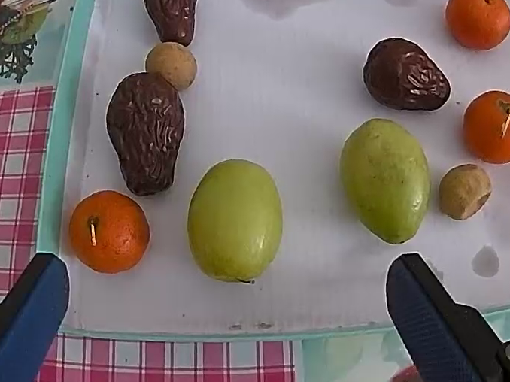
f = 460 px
### A scan reads the image's pixels row by row starting from the top. Which does it reach first, the small potato-like fruit located at (170, 62) or the green fruit located at (236, 204)?
The small potato-like fruit.

### In a top-to-bottom list of what's in the photo, would the small potato-like fruit located at (170, 62) be placed after the green fruit located at (236, 204)?
No.

